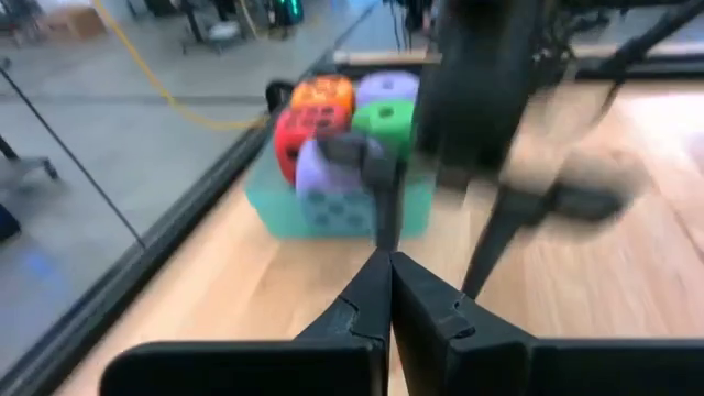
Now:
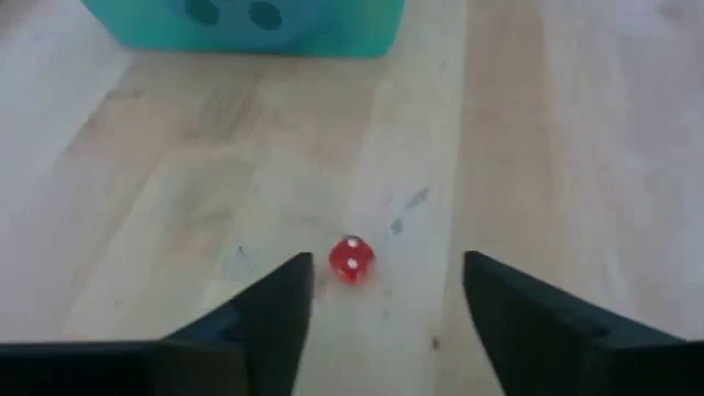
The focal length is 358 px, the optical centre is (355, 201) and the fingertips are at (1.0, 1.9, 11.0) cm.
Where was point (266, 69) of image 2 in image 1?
[351, 246]
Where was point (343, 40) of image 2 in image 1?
[397, 228]
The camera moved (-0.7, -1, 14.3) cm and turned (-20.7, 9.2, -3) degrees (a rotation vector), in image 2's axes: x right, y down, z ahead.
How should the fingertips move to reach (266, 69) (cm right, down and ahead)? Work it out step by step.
Same point in image 1: (351, 246)
Lens distortion: small
Corrected for the turn = (351, 246) rotated by (20.7, -9.2, 3) degrees = (293, 112)
Disparity in y = 112 − 69 = 43 px
Pixels from centre = 112 − 201 = -89 px
Depth = (focal length × move down − pixels from centre × move ahead) / disparity = (358 × (-1) − (-89) × 14.3) / 43 = (-358 − (-1272.7)) / 43 = 914.7 / 43 = 21.3 cm
Right of the camera = (x − centre x) × depth / focal length = (266 − 355) × 21.3 / 358 = -5.3 cm
Down from the camera = (y − centre y) × depth / focal length = (69 − 201) × 21.3 / 358 = -7.9 cm
From the fingertips = (right, down, depth) − fingertips = (-5.3, -7.9, 21.3) − (1.0, 1.9, 11.0) = (-6.3, -9.8, 10.3) cm
Is that point where the fingertips would close? no
